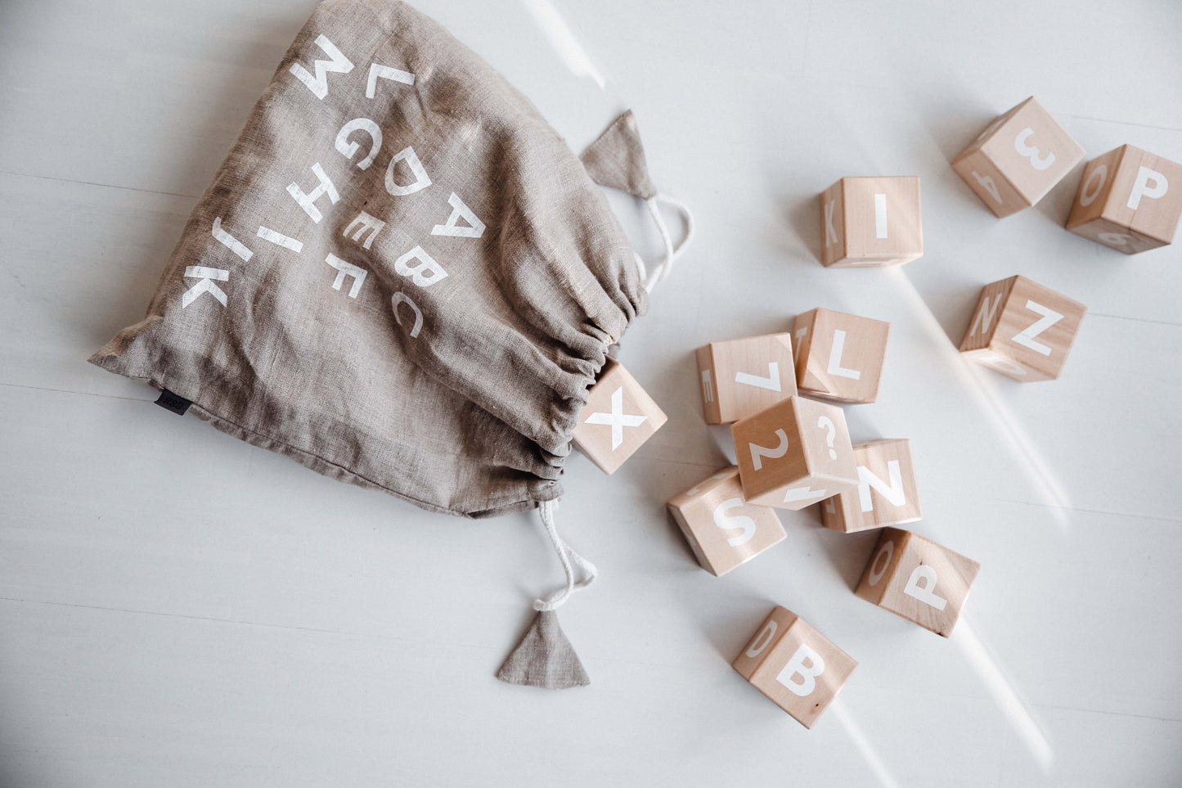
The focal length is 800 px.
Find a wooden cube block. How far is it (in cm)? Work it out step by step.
Location: (1022, 329)
Edge pixels: (964, 334), (1078, 326)
Size in pixels = √((1078 − 964)² + (334 − 326)²) = 114 px
Physical size ≈ 5.5 cm
Distance = focal length × physical size ÷ size in pixels = 800 × 5.5 ÷ 114 = 38.6 cm
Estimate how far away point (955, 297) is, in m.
0.41
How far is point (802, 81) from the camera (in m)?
0.41
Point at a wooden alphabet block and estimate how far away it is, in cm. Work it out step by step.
Location: (1017, 159)
Edge pixels: (971, 188), (1064, 130)
Size in pixels = √((1064 − 971)² + (188 − 130)²) = 110 px
Physical size ≈ 5.4 cm
Distance = focal length × physical size ÷ size in pixels = 800 × 5.4 ÷ 110 = 39.3 cm
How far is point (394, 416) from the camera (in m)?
0.36
